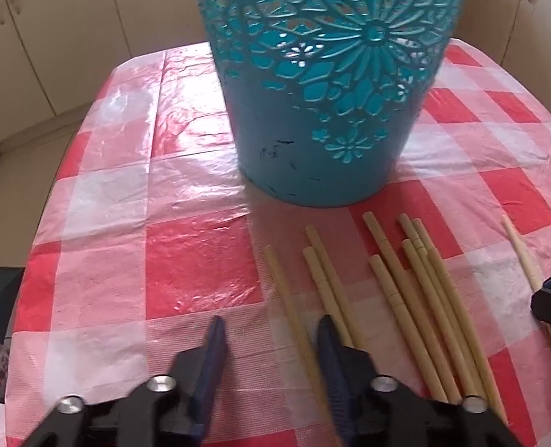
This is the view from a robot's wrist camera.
> Quick one: depth of pixel [462, 334] (cm)? Answer in JSON.
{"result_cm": 12}
> How much deeper does pixel [161, 2] sit in the image than pixel [358, 91] (cm)? Answer in JSON.
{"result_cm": 63}
> Distance of pixel [249, 399] from the lens (cm)? Answer in JSON.
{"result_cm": 11}
> Camera distance of pixel [261, 392] (cm)? Answer in JSON.
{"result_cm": 11}
> Which one is deeper in the image, pixel [181, 261] or pixel [297, 438]? Answer in JSON.
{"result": "pixel [181, 261]"}
> Can you estimate how far pixel [261, 392] is from pixel [462, 334] (cm)? Answer in JSON.
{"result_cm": 10}
